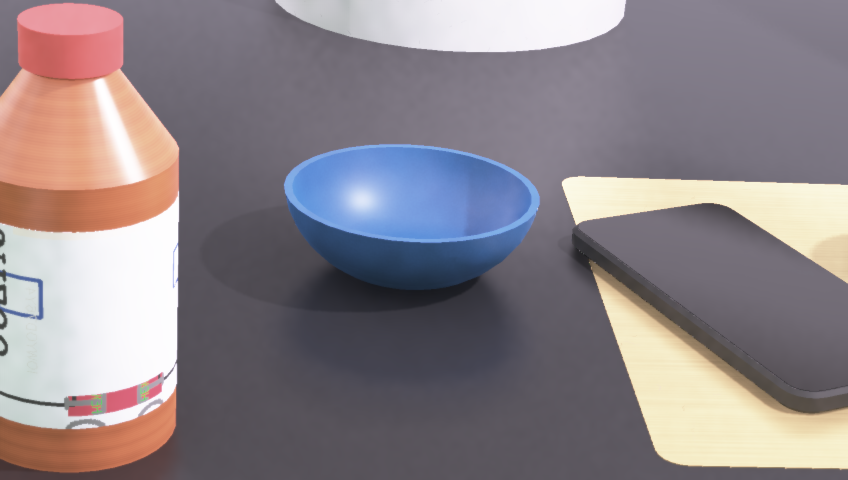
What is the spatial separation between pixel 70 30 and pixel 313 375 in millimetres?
159

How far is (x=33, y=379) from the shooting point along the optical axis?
57.8 centimetres

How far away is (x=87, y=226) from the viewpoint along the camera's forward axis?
559 mm

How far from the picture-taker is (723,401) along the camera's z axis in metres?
0.657

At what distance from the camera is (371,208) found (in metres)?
0.765

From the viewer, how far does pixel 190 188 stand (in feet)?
2.624

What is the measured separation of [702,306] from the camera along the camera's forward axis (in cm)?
70.5

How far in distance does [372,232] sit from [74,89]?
21.9 cm

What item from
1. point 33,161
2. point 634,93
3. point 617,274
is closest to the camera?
point 33,161

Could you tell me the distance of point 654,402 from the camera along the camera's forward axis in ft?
2.144

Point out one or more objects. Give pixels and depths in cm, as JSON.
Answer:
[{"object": "bottle", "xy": [84, 251], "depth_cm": 56.2}]

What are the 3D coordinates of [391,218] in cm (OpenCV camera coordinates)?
(-1.3, -0.8, 76.6)

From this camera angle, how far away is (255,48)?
97.0cm

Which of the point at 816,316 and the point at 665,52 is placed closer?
the point at 816,316

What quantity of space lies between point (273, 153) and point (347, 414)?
23.1 cm

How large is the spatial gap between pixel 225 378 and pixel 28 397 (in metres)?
0.087

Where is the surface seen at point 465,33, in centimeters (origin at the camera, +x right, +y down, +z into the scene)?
(2.1, -10.4, 98.1)

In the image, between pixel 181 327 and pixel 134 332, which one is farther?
pixel 181 327
